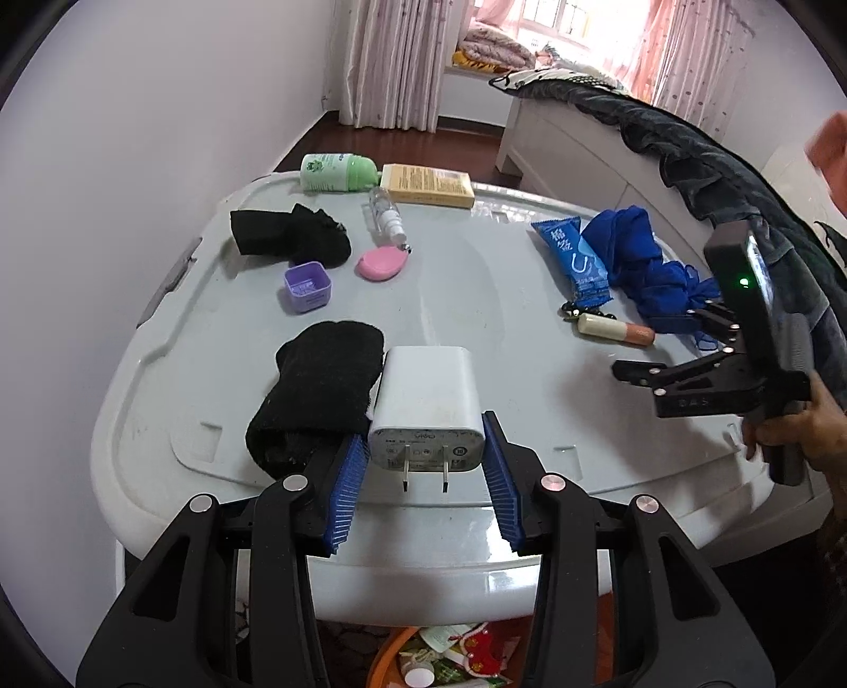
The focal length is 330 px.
Verify: width of the white charger plug > 1.6 centimetres?
=> yes
the white charger plug vs the grey lid, which is further away
=> the grey lid
